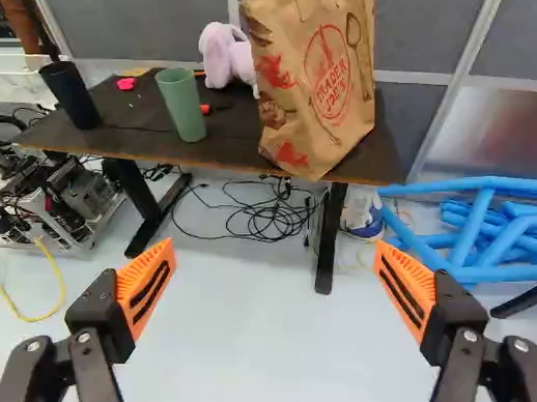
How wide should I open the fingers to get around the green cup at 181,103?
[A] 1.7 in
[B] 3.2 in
[B] 3.2 in
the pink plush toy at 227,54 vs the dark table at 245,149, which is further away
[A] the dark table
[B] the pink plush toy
[B] the pink plush toy
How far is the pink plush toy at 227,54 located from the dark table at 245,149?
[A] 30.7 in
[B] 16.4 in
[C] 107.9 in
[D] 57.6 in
[B] 16.4 in
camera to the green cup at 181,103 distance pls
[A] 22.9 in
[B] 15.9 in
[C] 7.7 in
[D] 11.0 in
[A] 22.9 in
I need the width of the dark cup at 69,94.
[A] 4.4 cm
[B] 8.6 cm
[B] 8.6 cm
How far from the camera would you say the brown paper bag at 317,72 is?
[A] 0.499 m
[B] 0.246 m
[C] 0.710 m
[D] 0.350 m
[A] 0.499 m
